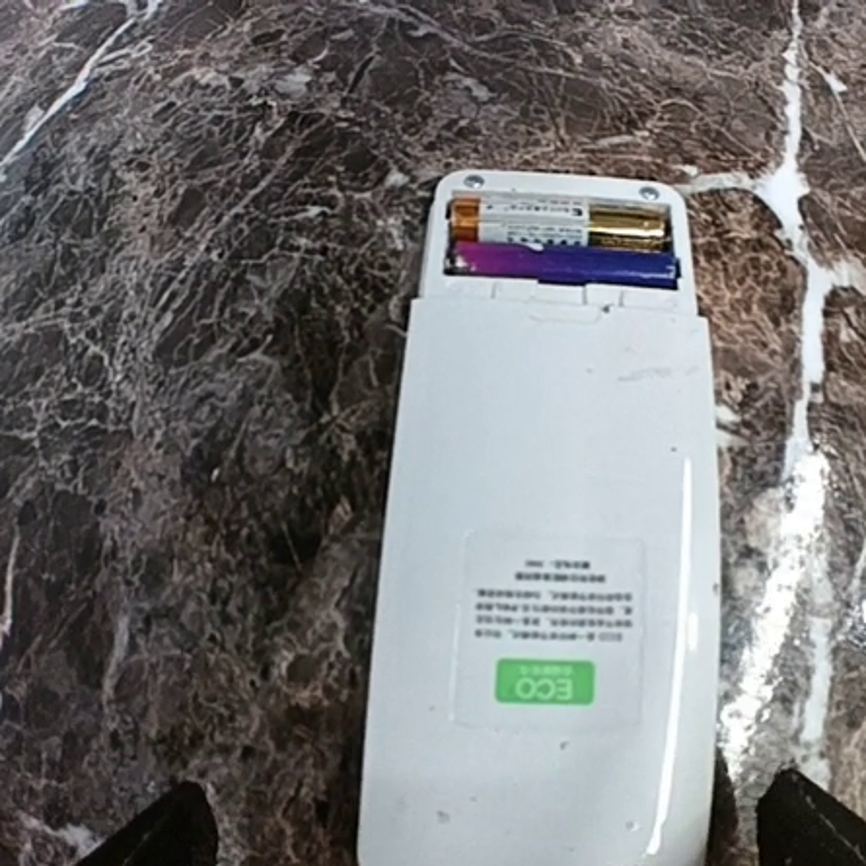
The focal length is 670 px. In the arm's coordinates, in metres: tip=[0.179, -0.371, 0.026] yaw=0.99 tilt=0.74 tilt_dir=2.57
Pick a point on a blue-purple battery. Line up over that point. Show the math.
Blue-purple battery: pixel (505, 261)
Spot straight below the gripper: (490, 823)
Gap right in the picture ≈ 0.005 m
Gap up in the picture ≈ 0.098 m
Picture right, in the arm's axes = (cos(yaw), sin(yaw)) = (cos(0.99), sin(0.99)) = (0.549, 0.836)
Picture up, in the arm's axes = (-sin(yaw), cos(yaw)) = (-0.836, 0.549)
Move = gap right * picture right + gap up * picture up = 0.005 * (0.549, 0.836) + 0.098 * (-0.836, 0.549) = (-0.079, 0.058) m
New position = tip + move = (0.179, -0.371) + (-0.079, 0.058) = (0.100, -0.313) m
Length of the move = sqrt((-0.079)^2 + 0.058^2) = 0.098 m
Lined up before the move (within 0.02 m)? 0.098 >= 0.02, so no
